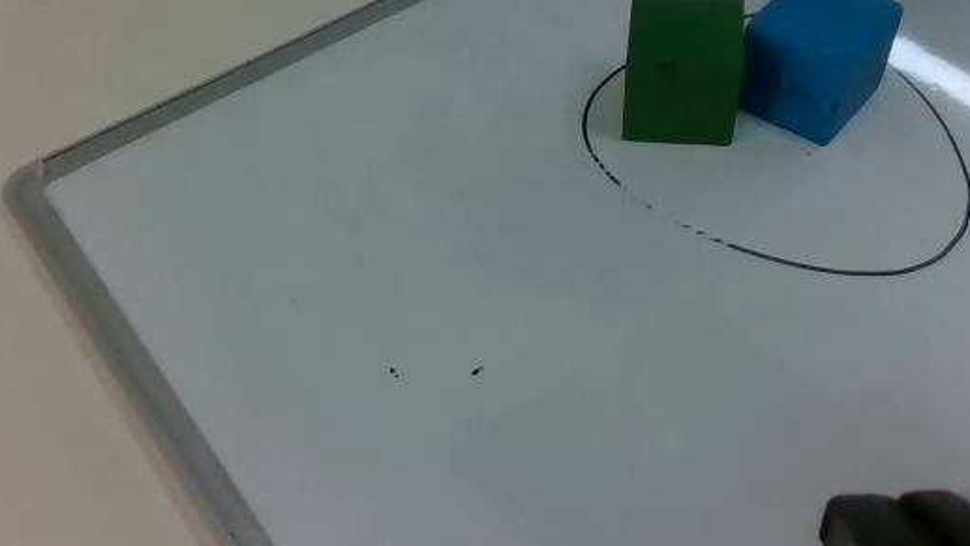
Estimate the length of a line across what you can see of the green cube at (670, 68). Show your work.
True size ≈ 4.9 cm
Opposite edges: (628, 66), (742, 72)
Size in pixels = sqrt((742 - 628)^2 + (72 - 66)^2) = 114 px
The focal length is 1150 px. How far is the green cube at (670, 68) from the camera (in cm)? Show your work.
Depth = focal length * true size / size in pixels = 1150 * 4.9 / 114 = 49.4 cm
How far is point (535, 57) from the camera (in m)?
0.584
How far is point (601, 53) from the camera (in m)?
0.583
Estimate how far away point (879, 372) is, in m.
0.448
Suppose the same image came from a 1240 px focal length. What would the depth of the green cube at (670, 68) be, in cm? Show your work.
Depth = focal length * true size / size in pixels = 1240 * 4.9 / 114 = 53.3 cm
